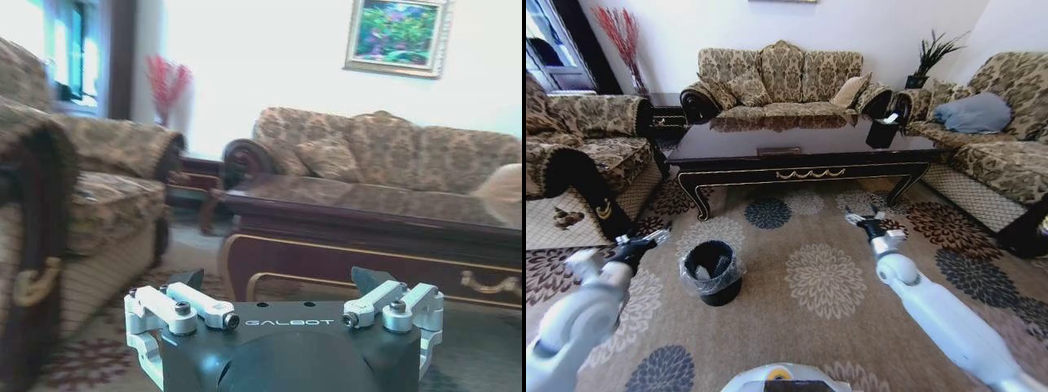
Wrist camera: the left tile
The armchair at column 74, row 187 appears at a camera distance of 0.79 m.
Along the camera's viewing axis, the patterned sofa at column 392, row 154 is 2.48 m out.
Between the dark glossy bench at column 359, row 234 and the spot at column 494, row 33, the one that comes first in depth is the dark glossy bench at column 359, row 234.
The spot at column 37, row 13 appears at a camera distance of 2.43 m.
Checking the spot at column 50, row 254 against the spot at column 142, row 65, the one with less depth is the spot at column 50, row 254.
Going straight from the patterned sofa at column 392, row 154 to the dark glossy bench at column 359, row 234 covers 1.90 m.
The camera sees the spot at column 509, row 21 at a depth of 2.58 m.
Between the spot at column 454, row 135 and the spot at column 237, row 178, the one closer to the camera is the spot at column 237, row 178.
